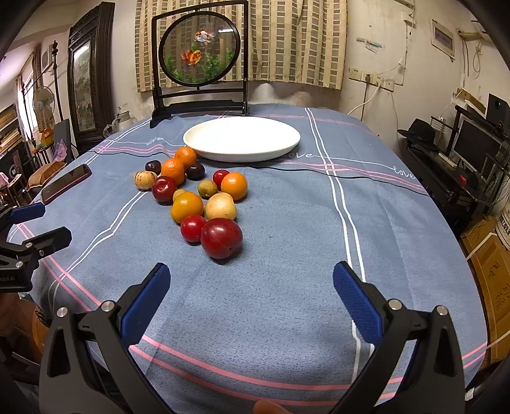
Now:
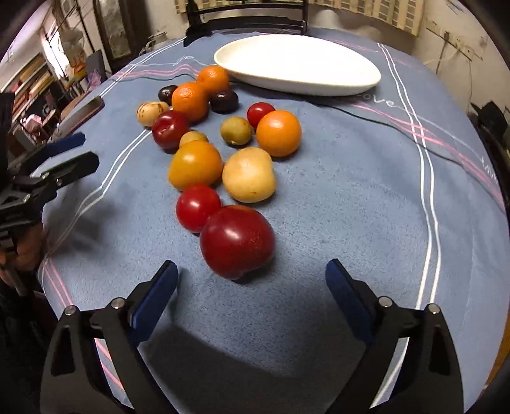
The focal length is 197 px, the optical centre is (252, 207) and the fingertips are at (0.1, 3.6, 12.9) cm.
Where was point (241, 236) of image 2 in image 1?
[226, 230]
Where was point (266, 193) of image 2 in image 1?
[232, 215]
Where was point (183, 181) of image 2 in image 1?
[181, 214]
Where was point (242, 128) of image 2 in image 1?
[212, 185]
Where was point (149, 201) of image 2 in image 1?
[156, 231]
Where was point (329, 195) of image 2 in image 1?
[269, 215]
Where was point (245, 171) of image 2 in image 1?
[220, 203]
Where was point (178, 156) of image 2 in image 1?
[176, 201]
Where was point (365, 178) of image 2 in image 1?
[291, 202]
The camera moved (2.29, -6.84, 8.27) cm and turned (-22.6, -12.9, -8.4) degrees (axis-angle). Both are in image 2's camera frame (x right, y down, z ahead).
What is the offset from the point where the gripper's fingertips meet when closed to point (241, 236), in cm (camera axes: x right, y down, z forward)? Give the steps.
Match in image 1: (226, 230)
Lens distortion: small
Without the rotation = (226, 230) rotated by (22.6, 12.9, 8.4) degrees = (274, 150)
Parallax in y = 150 - 236 = -86 px
Pixels from centre = 150 - 207 = -57 px
Depth = (focal length * move down - pixels from centre * move ahead) / parallax = (197 * (-6.84) - (-57) * 8.27) / (-86) = (-1347.48 - (-471.39)) / (-86) = -876.09 / (-86) = 10.2 cm
Right of the camera = (x - centre x) * depth / focal length = (241 - 252) * 10.2 / 197 = -0.6 cm
Down from the camera = (y - centre y) * depth / focal length = (236 - 207) * 10.2 / 197 = 1.5 cm
From the fingertips = (right, down, depth) - fingertips = (-0.6, 1.5, 10.2) - (0.1, 3.6, 12.9) = (-0.7, -2.1, -2.7) cm
Between the fingers? no
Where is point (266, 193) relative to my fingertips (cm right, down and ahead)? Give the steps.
Match in image 1: (232, 215)
Lens distortion: small
Without the rotation = (232, 215) rotated by (22.6, 12.9, 8.4) degrees = (282, 134)
Parallax in y = 134 - 193 = -59 px
Pixels from centre = 134 - 207 = -73 px
Depth = (focal length * move down - pixels from centre * move ahead) / parallax = (197 * (-6.84) - (-73) * 8.27) / (-59) = (-1347.48 - (-603.71)) / (-59) = -743.77 / (-59) = 12.6 cm
Right of the camera = (x - centre x) * depth / focal length = (266 - 252) * 12.6 / 197 = 0.9 cm
Down from the camera = (y - centre y) * depth / focal length = (193 - 207) * 12.6 / 197 = -0.9 cm
From the fingertips = (right, down, depth) - fingertips = (0.9, -0.9, 12.6) - (0.1, 3.6, 12.9) = (0.8, -4.5, -0.3) cm
Between the fingers? no
